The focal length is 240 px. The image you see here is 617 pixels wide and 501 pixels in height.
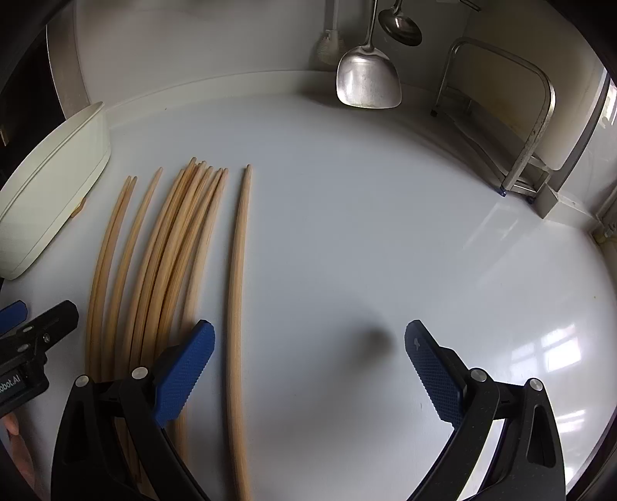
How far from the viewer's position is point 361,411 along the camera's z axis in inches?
3.84

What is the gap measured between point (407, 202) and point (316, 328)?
126 mm

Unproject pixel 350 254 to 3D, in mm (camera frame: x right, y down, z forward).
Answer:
(25, -6, 146)

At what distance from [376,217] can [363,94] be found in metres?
0.212

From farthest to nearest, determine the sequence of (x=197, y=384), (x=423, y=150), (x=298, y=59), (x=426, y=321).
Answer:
(x=298, y=59), (x=423, y=150), (x=426, y=321), (x=197, y=384)

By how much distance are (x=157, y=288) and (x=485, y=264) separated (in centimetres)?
22.9

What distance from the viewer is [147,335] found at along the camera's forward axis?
10.5 centimetres

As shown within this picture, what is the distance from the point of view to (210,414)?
9.2 cm

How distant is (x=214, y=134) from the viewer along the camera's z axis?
227 millimetres

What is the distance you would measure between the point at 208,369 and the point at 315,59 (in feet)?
1.375

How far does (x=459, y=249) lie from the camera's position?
6.07 inches

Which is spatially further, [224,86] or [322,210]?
[224,86]

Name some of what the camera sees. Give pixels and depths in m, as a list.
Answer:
- white counter [386, 231]: 0.158 m

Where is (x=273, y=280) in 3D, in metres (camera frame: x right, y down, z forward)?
(-0.021, 0.010, 0.134)

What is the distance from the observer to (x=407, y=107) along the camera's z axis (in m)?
0.316

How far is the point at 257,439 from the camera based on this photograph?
3.45 inches

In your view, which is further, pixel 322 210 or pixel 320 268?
pixel 322 210

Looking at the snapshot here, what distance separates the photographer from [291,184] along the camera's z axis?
17.9 cm
